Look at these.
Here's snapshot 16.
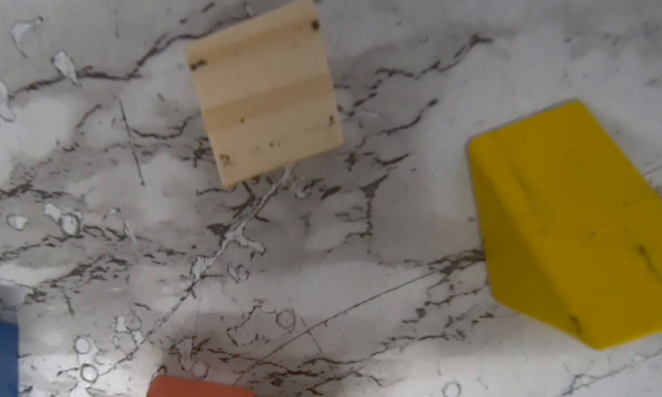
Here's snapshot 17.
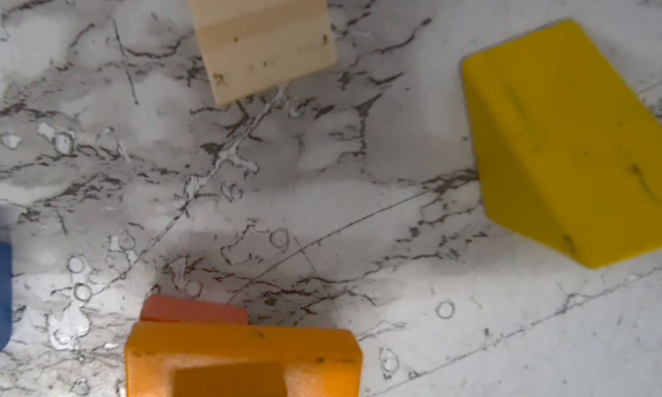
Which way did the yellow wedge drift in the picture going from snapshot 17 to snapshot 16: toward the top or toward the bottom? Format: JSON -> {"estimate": "toward the bottom"}
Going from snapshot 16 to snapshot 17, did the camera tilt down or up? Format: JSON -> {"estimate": "down"}
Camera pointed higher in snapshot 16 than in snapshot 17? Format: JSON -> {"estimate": "yes"}
